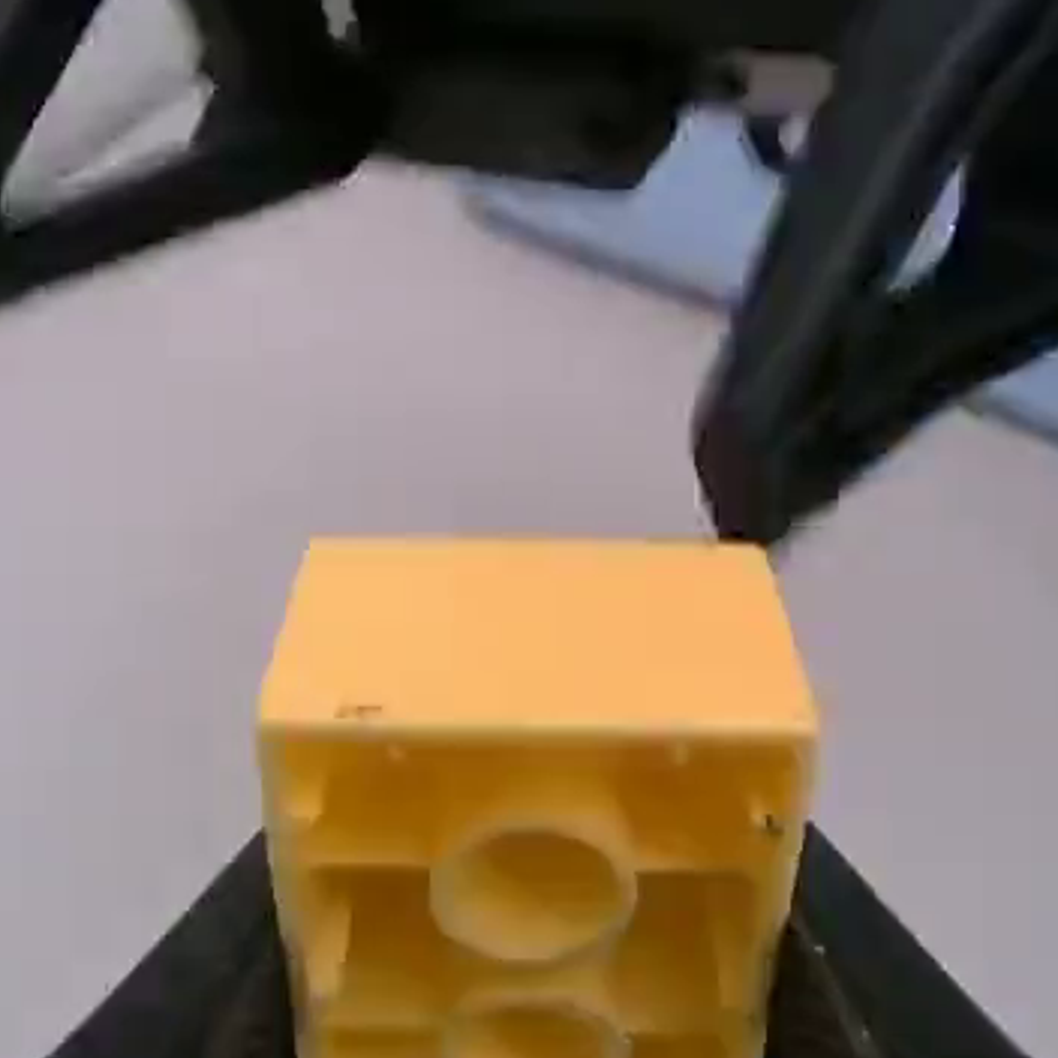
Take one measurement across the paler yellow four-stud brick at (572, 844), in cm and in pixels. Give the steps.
True size: about 3.1 cm
Opposite edges: (272, 844), (798, 844)
Apparent size = 798 - 272 = 526 px
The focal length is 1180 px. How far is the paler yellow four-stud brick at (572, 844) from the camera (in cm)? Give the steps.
Depth = focal length * true size / apparent size = 1180 * 3.1 / 526 = 7.0 cm
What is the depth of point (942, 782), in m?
0.388
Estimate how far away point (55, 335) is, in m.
0.470
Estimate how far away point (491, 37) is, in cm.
17.0
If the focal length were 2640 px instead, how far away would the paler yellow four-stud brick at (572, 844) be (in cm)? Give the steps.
Depth = focal length * true size / apparent size = 2640 * 3.1 / 526 = 15.6 cm
